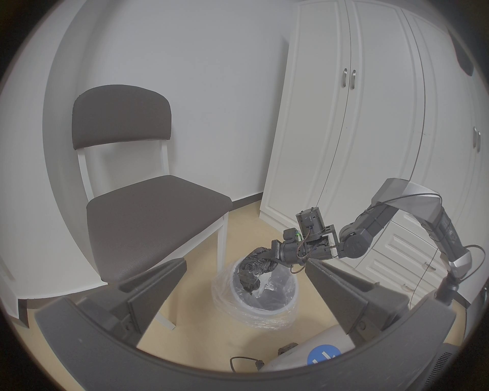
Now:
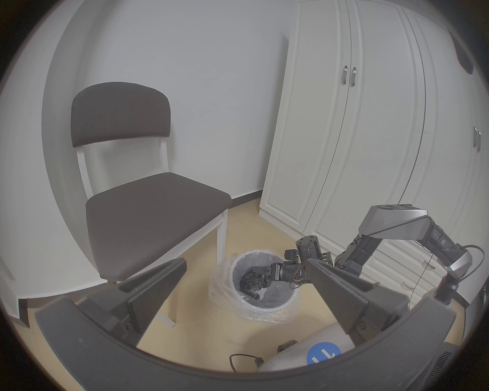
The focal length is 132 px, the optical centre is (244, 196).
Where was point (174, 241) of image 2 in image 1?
[175, 244]
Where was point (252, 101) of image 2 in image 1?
[252, 104]
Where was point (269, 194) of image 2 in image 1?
[270, 197]
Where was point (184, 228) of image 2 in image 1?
[184, 232]
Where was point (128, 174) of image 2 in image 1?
[129, 177]
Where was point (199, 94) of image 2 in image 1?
[200, 97]
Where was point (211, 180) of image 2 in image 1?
[211, 183]
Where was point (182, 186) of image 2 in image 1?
[183, 189]
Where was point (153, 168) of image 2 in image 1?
[154, 171]
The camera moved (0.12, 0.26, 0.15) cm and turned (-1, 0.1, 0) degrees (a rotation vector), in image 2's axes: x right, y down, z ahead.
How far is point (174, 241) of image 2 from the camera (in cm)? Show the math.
Match in image 1: (175, 244)
Lens distortion: too large to triangulate
Estimated depth ≈ 23.5 cm
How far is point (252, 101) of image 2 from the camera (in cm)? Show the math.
Match in image 1: (252, 104)
Lens distortion: too large to triangulate
Estimated depth ≈ 81.6 cm
